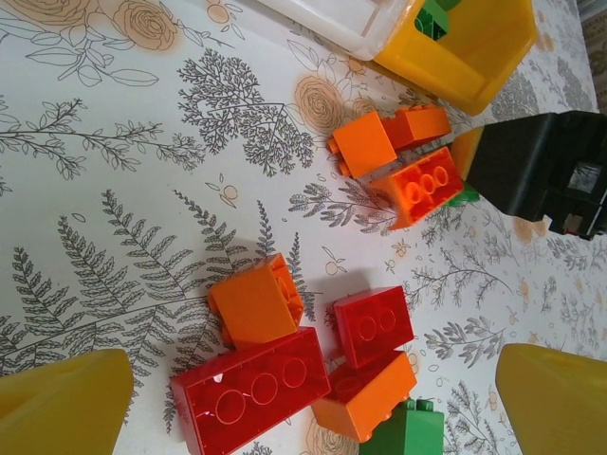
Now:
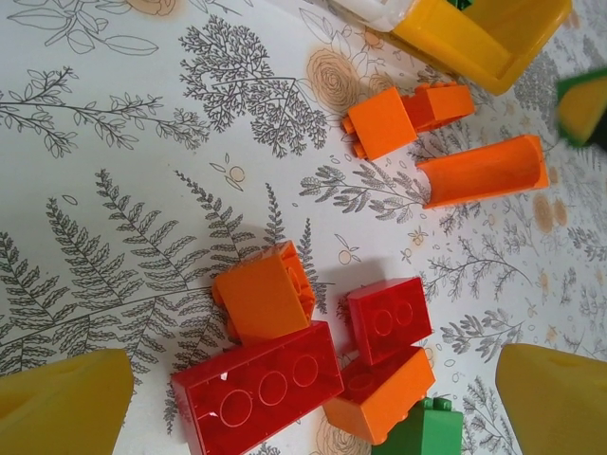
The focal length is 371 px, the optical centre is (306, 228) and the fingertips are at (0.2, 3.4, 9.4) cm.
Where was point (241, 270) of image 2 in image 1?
[234, 281]
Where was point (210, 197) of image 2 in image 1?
[205, 214]
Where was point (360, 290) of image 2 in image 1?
[346, 299]
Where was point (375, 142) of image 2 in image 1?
[358, 161]
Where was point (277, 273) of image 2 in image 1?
[267, 283]
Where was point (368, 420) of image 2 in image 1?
[353, 418]
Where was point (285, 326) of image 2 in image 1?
[275, 331]
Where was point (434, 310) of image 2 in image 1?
[418, 317]
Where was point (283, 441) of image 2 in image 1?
[274, 441]
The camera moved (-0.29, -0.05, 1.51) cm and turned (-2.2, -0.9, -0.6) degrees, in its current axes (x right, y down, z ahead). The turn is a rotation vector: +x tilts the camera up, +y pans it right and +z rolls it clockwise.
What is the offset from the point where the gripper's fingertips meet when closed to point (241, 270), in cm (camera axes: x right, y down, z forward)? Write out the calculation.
Same point in image 1: (234, 281)
Lens distortion: small
With the camera's turn undone = (234, 281) rotated by (2.2, 0.9, 0.6) degrees = (240, 266)
Shift in y = 266 - 270 = -4 px, too small to triangulate
Estimated depth ~ 14.5 cm
Right of the camera = (x - centre x) * depth / focal length = (241 - 306) * 14.5 / 371 = -2.5 cm
Down from the camera = (y - centre y) * depth / focal length = (270 - 228) * 14.5 / 371 = 1.6 cm
From the fingertips = (right, down, depth) - fingertips = (-2.5, 1.6, 14.5) - (0.2, 3.4, 9.4) = (-2.7, -1.8, 5.1) cm
Between the fingers? no
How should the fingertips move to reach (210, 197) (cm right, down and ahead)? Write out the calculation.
Same point in image 1: (205, 214)
Lens distortion: small
With the camera's turn undone = (205, 214) rotated by (2.2, 0.9, 0.6) degrees = (211, 199)
Shift in y = 199 - 197 = 2 px, too small to triangulate
Estimated depth ~ 16.3 cm
Right of the camera = (x - centre x) * depth / focal length = (210 - 306) * 16.3 / 371 = -4.2 cm
Down from the camera = (y - centre y) * depth / focal length = (197 - 228) * 16.3 / 371 = -1.4 cm
From the fingertips = (right, down, depth) - fingertips = (-4.2, -1.4, 16.3) - (0.2, 3.4, 9.4) = (-4.4, -4.8, 6.9) cm
Between the fingers? no
